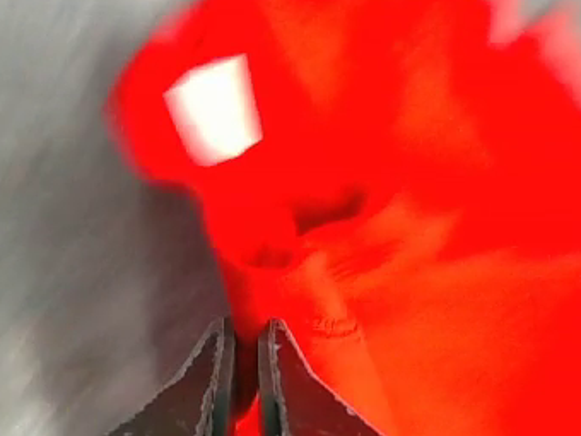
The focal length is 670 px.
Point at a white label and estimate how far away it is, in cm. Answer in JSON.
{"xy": [212, 110], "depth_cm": 22.8}
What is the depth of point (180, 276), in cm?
23.8
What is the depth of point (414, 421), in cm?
23.7
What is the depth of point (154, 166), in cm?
22.7
